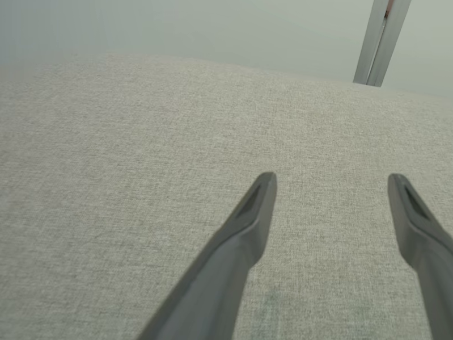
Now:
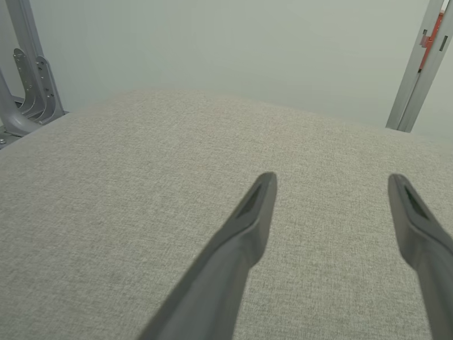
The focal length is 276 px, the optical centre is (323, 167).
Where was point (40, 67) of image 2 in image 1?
out of view
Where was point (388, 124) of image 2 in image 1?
[356, 78]
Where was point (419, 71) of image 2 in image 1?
[386, 13]
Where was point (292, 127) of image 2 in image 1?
[222, 87]
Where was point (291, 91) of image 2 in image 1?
[241, 46]
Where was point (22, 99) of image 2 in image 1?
out of view
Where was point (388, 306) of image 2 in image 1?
[333, 335]
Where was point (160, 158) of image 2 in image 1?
[23, 145]
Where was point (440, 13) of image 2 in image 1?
out of view
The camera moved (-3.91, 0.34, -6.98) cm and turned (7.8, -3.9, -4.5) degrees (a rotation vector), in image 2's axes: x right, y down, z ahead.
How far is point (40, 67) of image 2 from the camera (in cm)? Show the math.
Match in image 1: out of view, so can't triangulate
Estimated depth: about 71.3 cm
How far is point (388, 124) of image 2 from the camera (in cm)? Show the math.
Match in image 1: (356, 78)
Lens distortion: small
Corrected for the turn = (356, 78) rotated by (-7.8, 3.9, 4.5) degrees = (379, 121)
Parallax in x = 379 - 388 = -9 px, too small to triangulate
Estimated depth: about 76.3 cm
